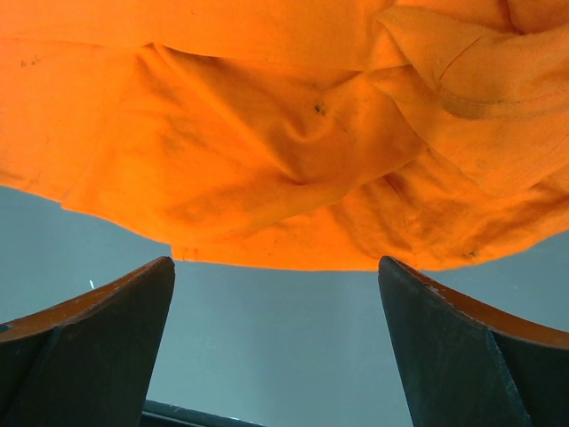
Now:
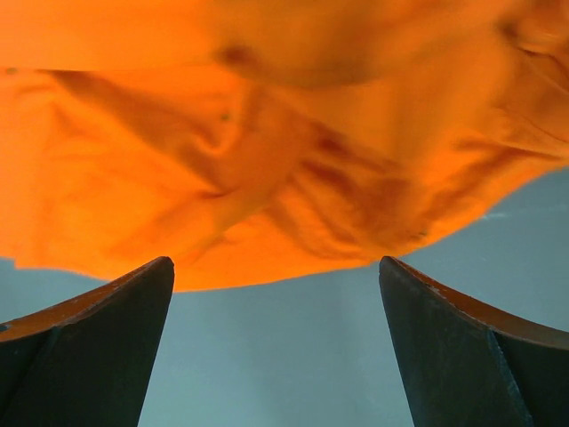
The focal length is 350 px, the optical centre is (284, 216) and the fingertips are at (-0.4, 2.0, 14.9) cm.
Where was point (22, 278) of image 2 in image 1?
[65, 221]
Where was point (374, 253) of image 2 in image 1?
[425, 263]
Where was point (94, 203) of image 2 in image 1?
[159, 162]
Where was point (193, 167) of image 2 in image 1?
[278, 151]
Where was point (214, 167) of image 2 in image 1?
[298, 155]
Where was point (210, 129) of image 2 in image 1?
[300, 117]
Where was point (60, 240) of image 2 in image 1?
[113, 191]
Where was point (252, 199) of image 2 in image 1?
[330, 193]
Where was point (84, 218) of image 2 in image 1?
[145, 175]
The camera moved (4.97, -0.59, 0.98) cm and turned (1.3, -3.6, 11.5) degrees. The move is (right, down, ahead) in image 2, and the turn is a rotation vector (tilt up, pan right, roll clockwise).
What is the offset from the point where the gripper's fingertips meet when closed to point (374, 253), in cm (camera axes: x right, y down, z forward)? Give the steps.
Same point in image 1: (425, 263)
Lens distortion: small
Without the rotation = (425, 263) rotated by (-1.3, 3.6, -11.5) degrees = (459, 240)
Shift in x = 459 - 374 = 85 px
Pixels from centre = 459 - 284 = 175 px
Depth = (focal length · move right - pixels from centre · move ahead) / shift = (350 · 4.97 - 175 · 0.98) / 85 = (1739.5 - 171.5) / 85 = 1568 / 85 = 18.4 cm
Right of the camera = (x - centre x) · depth / focal length = (374 - 284) · 18.4 / 350 = 4.7 cm
Down from the camera = (y - centre y) · depth / focal length = (253 - 216) · 18.4 / 350 = 1.9 cm
Offset = (right, down, depth) - fingertips = (4.7, 1.9, 18.4) - (-0.4, 2.0, 14.9) = (5.1, -0.1, 3.5) cm
Is that point where the fingertips would close? no
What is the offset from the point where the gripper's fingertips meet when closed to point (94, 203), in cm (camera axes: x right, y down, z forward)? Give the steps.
Same point in image 1: (159, 162)
Lens distortion: small
Without the rotation = (159, 162) rotated by (-1.3, 3.6, -11.5) degrees = (176, 194)
Shift in x = 176 - 94 = 82 px
Pixels from centre = 176 - 284 = -108 px
Depth = (focal length · move right - pixels from centre · move ahead) / shift = (350 · 4.97 - (-108) · 0.98) / 82 = (1739.5 - (-105.84)) / 82 = 1845.34 / 82 = 22.5 cm
Right of the camera = (x - centre x) · depth / focal length = (94 - 284) · 22.5 / 350 = -12.2 cm
Down from the camera = (y - centre y) · depth / focal length = (203 - 216) · 22.5 / 350 = -0.8 cm
Offset = (right, down, depth) - fingertips = (-12.2, -0.8, 22.5) - (-0.4, 2.0, 14.9) = (-11.8, -2.8, 7.6) cm
Is that point where the fingertips would close? no
